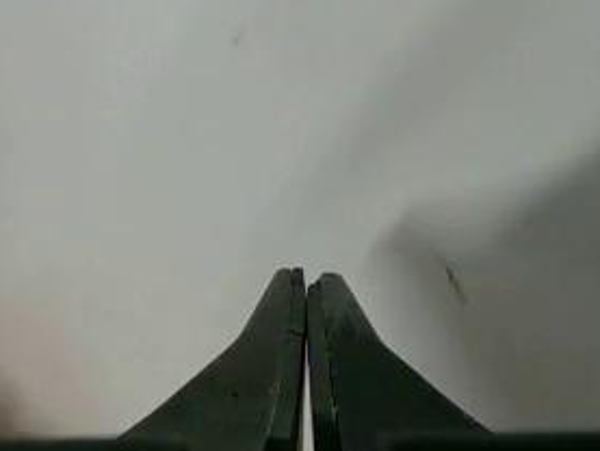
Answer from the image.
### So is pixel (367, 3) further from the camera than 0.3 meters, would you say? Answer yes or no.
no

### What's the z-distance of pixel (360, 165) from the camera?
0.174 meters

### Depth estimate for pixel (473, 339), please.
0.164 meters

